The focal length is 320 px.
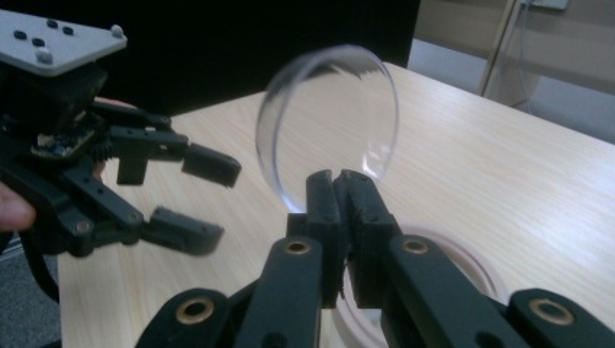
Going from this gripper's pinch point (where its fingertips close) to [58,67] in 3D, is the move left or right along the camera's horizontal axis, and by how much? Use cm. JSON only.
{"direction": "left", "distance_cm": 12.7}

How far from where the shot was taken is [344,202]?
0.092 metres

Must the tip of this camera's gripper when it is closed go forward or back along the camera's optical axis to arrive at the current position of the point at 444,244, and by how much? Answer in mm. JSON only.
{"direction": "forward", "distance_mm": 49}

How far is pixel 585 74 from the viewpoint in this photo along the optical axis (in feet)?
3.737

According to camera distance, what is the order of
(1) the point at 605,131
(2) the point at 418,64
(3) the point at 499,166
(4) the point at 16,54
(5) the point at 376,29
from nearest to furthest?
(4) the point at 16,54
(3) the point at 499,166
(5) the point at 376,29
(1) the point at 605,131
(2) the point at 418,64

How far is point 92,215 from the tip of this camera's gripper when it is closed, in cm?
12.9

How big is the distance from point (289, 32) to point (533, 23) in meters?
1.061

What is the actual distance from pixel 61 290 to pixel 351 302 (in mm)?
239

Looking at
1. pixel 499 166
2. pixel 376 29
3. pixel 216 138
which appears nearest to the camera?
pixel 499 166

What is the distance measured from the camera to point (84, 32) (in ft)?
0.565

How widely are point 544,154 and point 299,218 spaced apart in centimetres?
40.0

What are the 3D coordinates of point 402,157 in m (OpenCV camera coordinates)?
(0.113, -0.021, 0.368)

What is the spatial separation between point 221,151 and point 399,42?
3.322 feet

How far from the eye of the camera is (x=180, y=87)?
2.009 feet

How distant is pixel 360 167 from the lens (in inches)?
6.81

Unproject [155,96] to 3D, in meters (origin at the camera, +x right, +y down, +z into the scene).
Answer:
(-0.282, -0.148, 0.590)

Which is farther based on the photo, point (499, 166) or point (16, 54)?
point (499, 166)

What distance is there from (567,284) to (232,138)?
366 mm

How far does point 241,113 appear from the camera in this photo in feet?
1.508

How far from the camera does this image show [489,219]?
11.47 inches

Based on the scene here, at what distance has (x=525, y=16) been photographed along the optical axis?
1.220 meters

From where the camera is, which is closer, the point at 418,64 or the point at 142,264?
the point at 142,264

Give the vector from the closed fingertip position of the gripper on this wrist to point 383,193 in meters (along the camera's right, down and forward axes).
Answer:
(0.070, 0.011, 0.209)

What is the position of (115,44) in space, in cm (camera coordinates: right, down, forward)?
(-10.8, -7.4, 17.8)

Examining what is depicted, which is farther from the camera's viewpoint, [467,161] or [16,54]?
[467,161]

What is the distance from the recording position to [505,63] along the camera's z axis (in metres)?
1.355

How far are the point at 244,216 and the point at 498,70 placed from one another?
1513 millimetres
